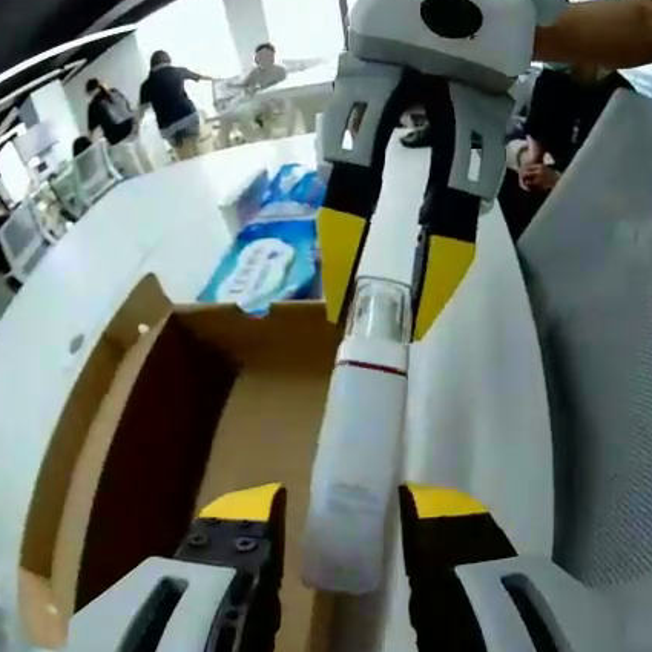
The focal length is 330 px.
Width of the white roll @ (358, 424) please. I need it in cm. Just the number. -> 2.8
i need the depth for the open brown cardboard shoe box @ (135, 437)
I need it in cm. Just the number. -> 19.0
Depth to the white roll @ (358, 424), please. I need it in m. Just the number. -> 0.106
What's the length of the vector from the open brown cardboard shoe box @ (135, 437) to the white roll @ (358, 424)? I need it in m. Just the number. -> 0.181
